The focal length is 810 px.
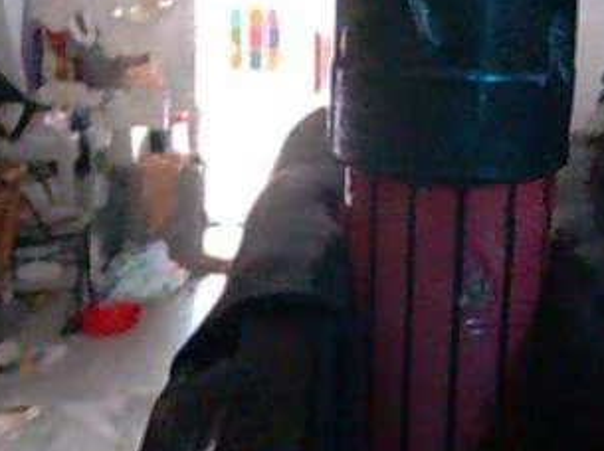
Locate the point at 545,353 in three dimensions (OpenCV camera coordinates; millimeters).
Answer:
(22, 12, 73)

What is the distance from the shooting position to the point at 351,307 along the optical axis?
0.244 feet

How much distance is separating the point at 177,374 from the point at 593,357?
36 millimetres

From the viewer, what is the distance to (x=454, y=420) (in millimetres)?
75

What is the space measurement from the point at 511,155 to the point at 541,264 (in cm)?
1.3

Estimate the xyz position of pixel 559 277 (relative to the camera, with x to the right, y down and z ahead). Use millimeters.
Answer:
(24, 5, 75)

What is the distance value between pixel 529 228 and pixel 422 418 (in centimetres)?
2.0

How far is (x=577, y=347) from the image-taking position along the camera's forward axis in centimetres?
6.9

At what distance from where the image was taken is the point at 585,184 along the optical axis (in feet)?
0.281

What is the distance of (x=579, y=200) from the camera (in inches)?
3.26

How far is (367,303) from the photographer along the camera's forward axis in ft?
0.244

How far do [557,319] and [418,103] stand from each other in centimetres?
2.4

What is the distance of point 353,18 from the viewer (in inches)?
2.69

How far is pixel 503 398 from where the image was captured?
2.93 inches

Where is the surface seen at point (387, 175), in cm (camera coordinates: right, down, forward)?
(0.7, -0.4, 6.9)

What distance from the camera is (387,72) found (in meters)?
0.066
